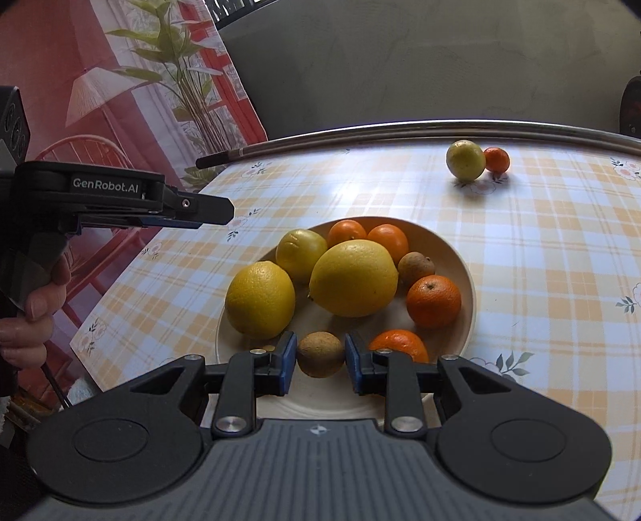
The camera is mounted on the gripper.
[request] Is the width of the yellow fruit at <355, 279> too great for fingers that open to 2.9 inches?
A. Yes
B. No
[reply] B.
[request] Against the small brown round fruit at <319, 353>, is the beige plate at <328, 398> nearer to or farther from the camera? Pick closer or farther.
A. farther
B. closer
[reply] A.
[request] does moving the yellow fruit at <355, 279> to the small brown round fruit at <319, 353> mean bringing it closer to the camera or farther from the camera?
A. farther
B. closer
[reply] B.
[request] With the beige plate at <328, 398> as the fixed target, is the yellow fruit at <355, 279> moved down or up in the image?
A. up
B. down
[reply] B.
